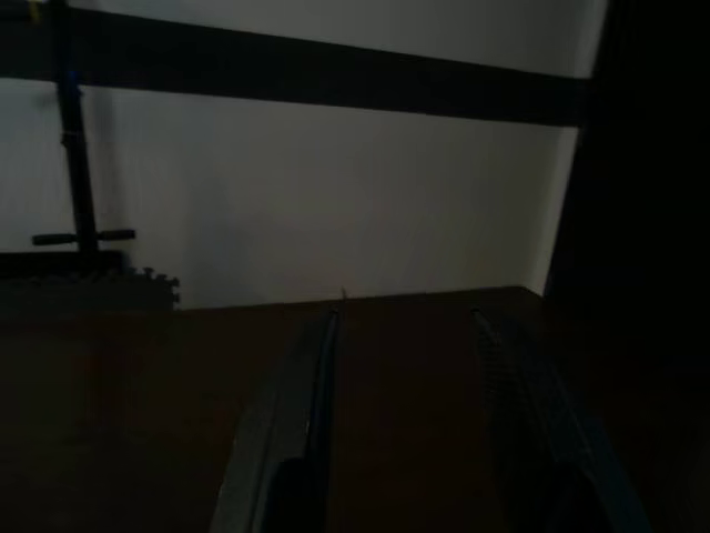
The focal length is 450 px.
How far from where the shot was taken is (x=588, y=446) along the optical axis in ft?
0.222

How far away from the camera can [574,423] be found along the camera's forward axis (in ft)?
0.232

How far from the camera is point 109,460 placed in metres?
0.346

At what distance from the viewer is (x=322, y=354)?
3.39 inches

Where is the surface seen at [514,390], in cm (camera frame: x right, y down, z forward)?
(2.8, 2.4, 8.1)

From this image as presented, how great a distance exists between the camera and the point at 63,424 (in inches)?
15.06

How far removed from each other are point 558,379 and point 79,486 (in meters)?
0.364

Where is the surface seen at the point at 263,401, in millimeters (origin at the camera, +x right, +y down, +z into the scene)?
(-16, 25, 77)

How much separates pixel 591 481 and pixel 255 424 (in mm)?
51

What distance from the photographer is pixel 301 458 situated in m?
0.066

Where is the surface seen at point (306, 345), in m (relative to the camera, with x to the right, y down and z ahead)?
(-0.010, 0.017, 0.089)

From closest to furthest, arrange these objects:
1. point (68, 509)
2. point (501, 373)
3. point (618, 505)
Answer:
point (618, 505), point (501, 373), point (68, 509)

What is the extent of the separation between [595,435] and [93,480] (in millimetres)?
369

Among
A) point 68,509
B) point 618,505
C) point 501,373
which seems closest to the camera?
point 618,505

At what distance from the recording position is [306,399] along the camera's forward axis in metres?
0.074

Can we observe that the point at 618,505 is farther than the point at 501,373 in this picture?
No

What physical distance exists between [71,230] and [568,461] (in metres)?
1.524

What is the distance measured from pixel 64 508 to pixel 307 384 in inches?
12.97

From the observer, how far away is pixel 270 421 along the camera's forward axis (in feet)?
0.234

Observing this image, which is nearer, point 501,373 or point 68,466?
point 501,373

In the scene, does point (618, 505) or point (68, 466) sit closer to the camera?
point (618, 505)

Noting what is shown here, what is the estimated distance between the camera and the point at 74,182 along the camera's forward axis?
111.9cm
